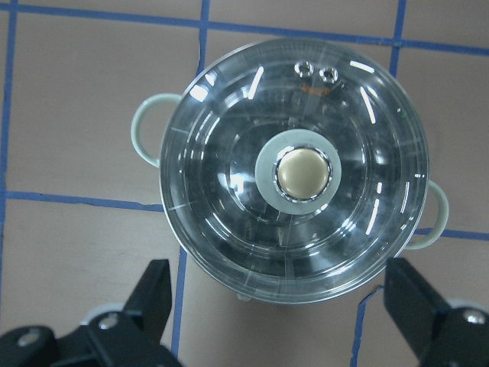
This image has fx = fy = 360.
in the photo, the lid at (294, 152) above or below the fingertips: above
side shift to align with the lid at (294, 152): 0.018m to the right
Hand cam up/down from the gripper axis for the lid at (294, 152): up
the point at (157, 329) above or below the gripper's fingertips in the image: below
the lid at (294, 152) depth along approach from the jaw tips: 0.112m
